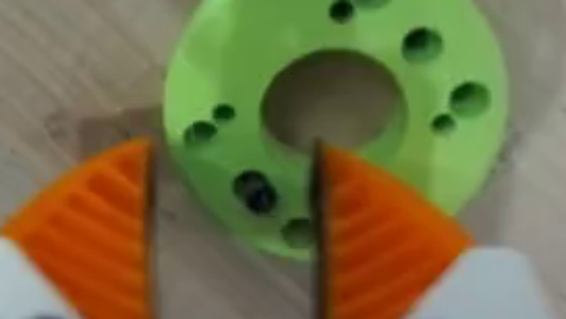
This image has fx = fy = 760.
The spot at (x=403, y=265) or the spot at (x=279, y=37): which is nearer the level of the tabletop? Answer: The spot at (x=279, y=37) is lower.
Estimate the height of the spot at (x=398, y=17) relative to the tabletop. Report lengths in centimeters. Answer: Its height is 2.0 cm.
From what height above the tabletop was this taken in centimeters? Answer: It's 20.5 cm up.
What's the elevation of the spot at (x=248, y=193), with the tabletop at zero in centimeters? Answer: It's 1.6 cm up.
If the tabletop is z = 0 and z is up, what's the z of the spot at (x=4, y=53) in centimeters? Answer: Its height is 0.0 cm.
